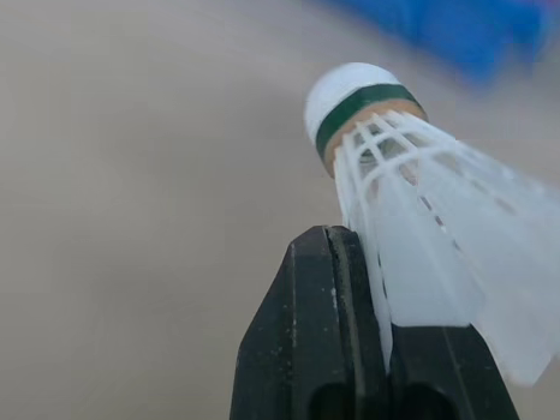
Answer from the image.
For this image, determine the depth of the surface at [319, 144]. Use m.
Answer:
Roughly 0.112 m.
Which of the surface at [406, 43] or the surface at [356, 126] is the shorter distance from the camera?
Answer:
The surface at [356, 126] is closest.
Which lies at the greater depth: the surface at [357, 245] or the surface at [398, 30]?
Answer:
The surface at [398, 30] is more distant.
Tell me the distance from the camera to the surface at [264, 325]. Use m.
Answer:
Close to 0.063 m.
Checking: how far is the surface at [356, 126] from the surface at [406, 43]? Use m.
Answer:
Around 0.173 m.
